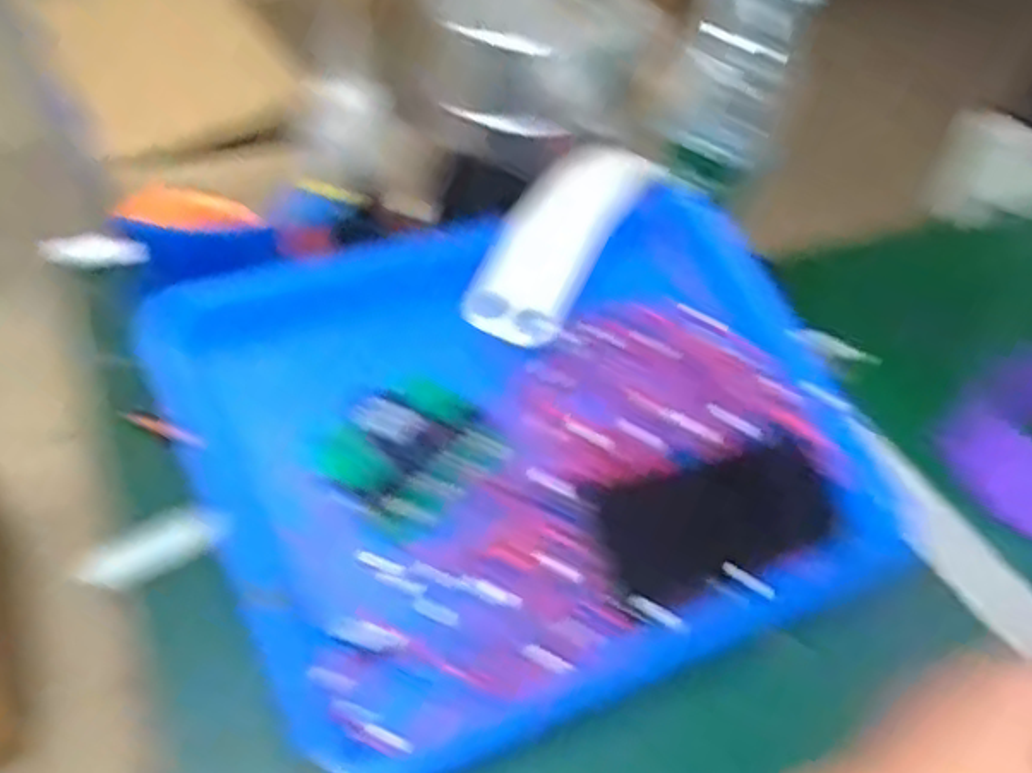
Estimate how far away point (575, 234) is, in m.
0.532
